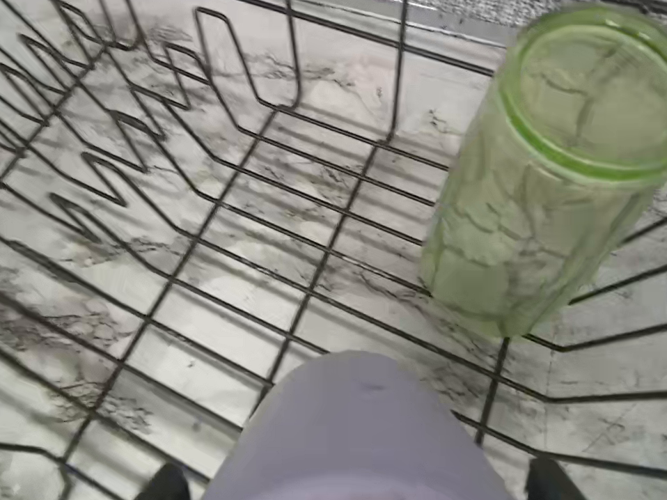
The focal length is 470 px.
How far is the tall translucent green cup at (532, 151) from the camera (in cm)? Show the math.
Real size ~ 5.9 cm
Opposite edges: (479, 111), (630, 227)
Size in pixels = sqrt((630 - 479)**2 + (227 - 111)**2) = 190 px
Distance from the camera = focal length * real size / size in pixels = 470 * 5.9 / 190 = 14.6 cm
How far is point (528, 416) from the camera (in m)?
0.255
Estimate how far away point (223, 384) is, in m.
0.271
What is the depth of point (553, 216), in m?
0.146
